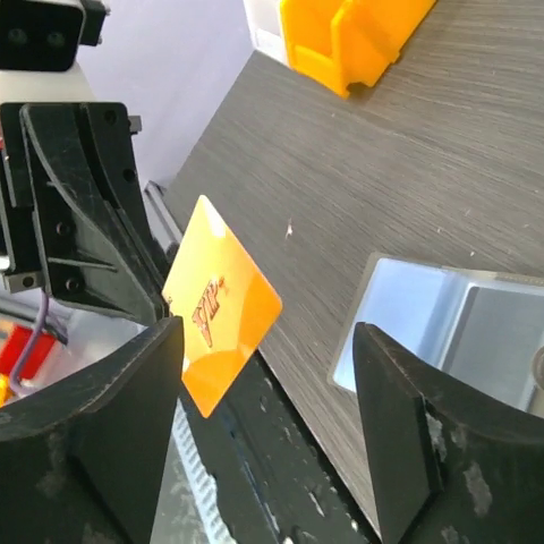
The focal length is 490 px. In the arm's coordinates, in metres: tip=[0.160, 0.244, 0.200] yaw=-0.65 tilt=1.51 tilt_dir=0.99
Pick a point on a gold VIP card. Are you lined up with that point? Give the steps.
Gold VIP card: at (219, 291)
Going straight down, the gripper lands at: (525, 445)
Error right in the image: about -0.028 m
Error up in the image: about 0.027 m
Image right, in the arm's axes = (cos(yaw), sin(yaw)) = (cos(-0.65), sin(-0.65)) = (0.796, -0.605)
Image up, in the arm's axes = (-sin(yaw), cos(yaw)) = (0.605, 0.796)
Move = error right * image right + error up * image up = -0.028 * (0.796, -0.605) + 0.027 * (0.605, 0.796) = (-0.006, 0.038) m
Goal = tip + move = (0.160, 0.244) + (-0.006, 0.038) = (0.154, 0.282) m
Length of the move = sqrt((-0.006)^2 + 0.038^2) = 0.038 m
Lined up (within 0.02 m)? 0.038 >= 0.02, so no
